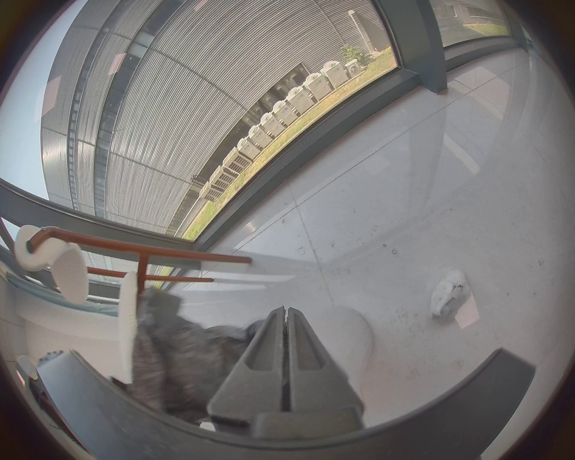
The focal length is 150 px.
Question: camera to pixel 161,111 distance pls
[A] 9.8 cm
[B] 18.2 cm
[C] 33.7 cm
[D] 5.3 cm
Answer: C

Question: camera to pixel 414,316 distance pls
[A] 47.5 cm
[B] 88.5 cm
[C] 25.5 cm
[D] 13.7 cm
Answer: C

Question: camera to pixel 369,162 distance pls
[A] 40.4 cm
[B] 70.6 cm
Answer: A

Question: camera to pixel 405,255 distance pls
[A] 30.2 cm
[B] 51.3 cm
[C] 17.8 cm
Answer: A

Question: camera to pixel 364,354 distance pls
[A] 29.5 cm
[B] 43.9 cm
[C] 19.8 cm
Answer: A

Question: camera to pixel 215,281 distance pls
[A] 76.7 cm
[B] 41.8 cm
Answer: A

